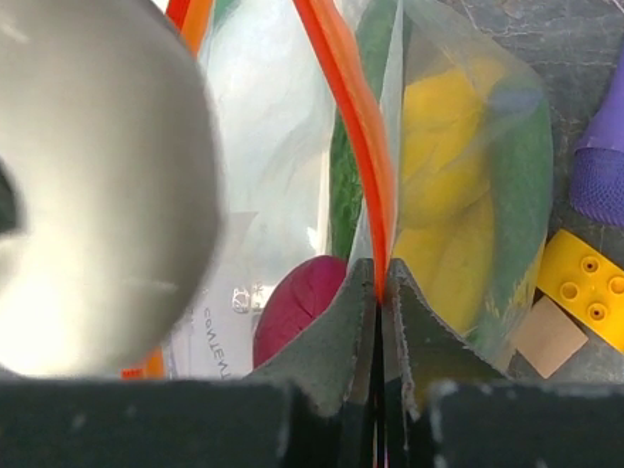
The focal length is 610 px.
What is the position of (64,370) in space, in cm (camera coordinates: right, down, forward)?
(-3.0, 1.7, 8.1)

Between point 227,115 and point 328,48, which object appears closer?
point 328,48

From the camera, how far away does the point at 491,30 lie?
0.35 metres

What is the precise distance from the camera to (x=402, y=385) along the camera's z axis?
7.9cm

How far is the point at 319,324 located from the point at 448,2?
1.046ft

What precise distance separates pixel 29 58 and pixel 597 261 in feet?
0.90

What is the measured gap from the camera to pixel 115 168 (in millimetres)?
69

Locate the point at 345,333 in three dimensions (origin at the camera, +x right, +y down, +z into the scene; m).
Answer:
(0.006, 0.016, 0.098)

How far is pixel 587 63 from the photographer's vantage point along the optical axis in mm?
332

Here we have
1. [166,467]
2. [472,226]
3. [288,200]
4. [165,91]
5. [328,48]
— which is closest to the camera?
[166,467]

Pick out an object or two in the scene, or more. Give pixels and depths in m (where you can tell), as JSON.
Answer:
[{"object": "dark-green cucumber", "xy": [519, 163], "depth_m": 0.293}, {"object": "yellow block", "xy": [597, 284], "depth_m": 0.283}, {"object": "zipper", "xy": [335, 85]}, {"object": "purple-red sweet potato", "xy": [299, 298]}, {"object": "tan block", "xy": [550, 338], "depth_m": 0.297}]

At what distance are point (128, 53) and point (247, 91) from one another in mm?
349

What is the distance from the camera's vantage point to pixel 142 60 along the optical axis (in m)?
0.07

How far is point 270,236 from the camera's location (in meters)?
0.38

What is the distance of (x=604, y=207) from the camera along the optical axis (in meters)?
0.29

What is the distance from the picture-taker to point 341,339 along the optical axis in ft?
0.31

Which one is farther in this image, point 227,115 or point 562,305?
point 227,115

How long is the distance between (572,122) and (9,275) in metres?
0.32
